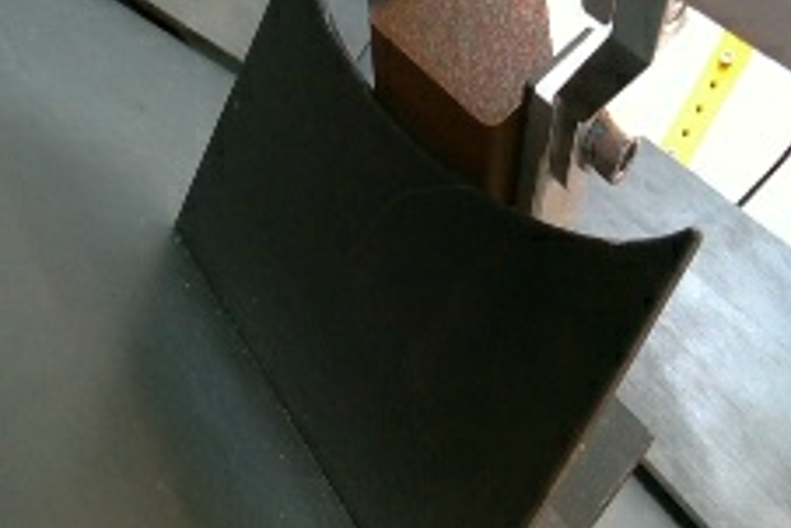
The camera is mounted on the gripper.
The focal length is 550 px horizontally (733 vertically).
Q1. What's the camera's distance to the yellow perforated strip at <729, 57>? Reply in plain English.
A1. In camera coordinates, the yellow perforated strip at <729, 57> has a depth of 48.1 cm.

